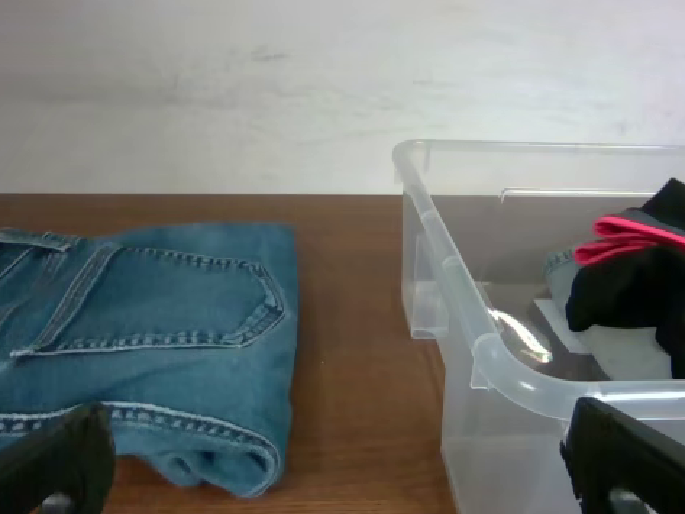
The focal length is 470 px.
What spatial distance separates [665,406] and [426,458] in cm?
16.3

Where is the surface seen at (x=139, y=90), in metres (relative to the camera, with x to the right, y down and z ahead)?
(-0.238, -0.196, 0.552)

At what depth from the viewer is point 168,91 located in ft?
1.820

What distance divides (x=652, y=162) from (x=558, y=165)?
8.4 centimetres

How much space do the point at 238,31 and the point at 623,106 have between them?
0.484 meters

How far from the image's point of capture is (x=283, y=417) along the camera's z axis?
26.5 cm

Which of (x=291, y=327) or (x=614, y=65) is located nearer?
(x=291, y=327)

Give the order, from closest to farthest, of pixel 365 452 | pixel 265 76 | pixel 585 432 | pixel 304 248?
pixel 585 432
pixel 365 452
pixel 304 248
pixel 265 76

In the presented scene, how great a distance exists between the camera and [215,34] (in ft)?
1.732

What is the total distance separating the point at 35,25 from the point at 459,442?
595 mm

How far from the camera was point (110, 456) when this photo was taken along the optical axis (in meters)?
0.095

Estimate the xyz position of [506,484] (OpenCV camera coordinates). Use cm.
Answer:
(7.3, 10.1, 20.7)

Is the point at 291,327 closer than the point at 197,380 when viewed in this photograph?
No

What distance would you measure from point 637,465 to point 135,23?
59.9cm

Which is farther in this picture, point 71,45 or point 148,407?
point 71,45

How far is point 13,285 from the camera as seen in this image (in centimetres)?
33.1

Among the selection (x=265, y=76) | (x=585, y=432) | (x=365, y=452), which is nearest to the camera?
(x=585, y=432)

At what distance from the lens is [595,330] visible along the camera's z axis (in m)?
0.349

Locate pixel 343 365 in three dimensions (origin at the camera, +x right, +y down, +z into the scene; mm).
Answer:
(1, 81, 351)

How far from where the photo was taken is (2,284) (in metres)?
0.331

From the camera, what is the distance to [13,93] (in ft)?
1.793

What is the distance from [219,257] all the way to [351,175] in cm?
27.6

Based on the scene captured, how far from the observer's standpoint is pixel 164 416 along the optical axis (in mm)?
243
